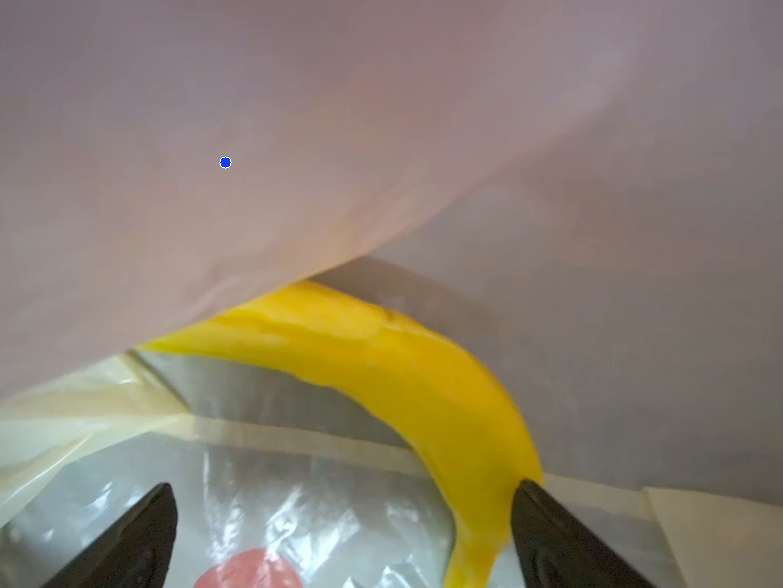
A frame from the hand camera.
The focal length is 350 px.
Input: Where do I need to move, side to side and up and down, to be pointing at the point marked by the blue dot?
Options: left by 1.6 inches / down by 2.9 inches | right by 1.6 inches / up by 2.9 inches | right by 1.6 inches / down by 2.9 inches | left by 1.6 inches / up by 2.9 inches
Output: left by 1.6 inches / up by 2.9 inches
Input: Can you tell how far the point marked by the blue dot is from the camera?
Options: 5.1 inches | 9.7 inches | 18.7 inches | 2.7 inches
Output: 5.1 inches
